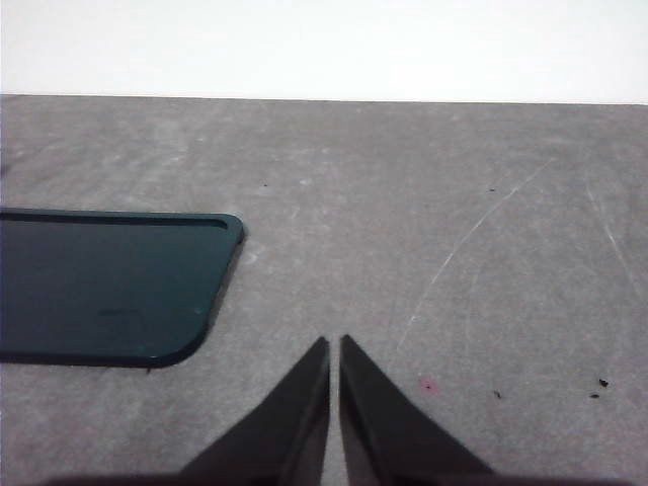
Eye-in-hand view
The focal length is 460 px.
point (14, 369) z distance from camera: 10.3 inches
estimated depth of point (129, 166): 19.3 inches
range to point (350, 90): 26.5 inches
